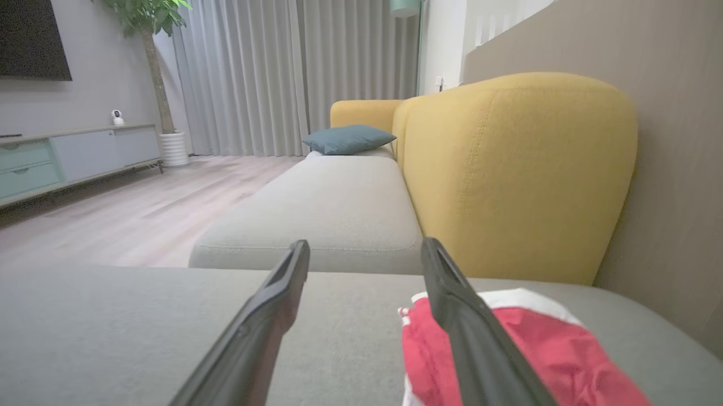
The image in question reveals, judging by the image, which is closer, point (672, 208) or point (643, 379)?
point (643, 379)

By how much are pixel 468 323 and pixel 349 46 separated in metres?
3.933

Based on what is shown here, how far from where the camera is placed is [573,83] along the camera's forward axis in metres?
0.441

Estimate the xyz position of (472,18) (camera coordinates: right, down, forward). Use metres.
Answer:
(0.605, -1.131, 1.483)

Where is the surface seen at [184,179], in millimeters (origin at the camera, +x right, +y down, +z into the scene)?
(-1683, -435, 2608)

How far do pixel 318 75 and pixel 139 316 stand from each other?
3.723m

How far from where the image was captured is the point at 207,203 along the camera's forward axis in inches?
76.42

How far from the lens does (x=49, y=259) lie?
121.8 centimetres

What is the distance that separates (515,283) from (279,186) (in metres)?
0.806

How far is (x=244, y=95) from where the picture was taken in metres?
3.576

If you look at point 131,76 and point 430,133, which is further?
point 131,76

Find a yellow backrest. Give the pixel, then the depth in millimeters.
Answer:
(519, 170), 458 millimeters

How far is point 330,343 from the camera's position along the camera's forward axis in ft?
0.982

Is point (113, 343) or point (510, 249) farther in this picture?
point (510, 249)

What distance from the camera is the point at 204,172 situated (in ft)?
9.325

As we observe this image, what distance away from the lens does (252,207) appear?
2.545 ft

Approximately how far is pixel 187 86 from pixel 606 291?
452.3 cm

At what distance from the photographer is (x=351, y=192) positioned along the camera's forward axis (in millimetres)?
898
